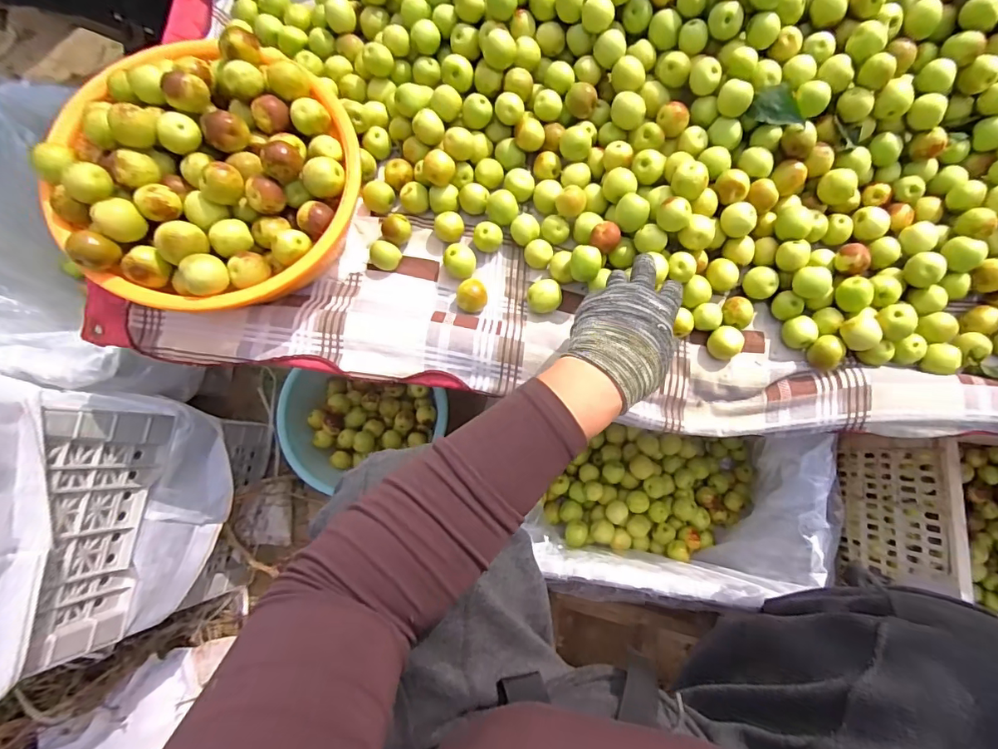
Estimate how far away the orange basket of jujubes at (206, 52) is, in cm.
44.7
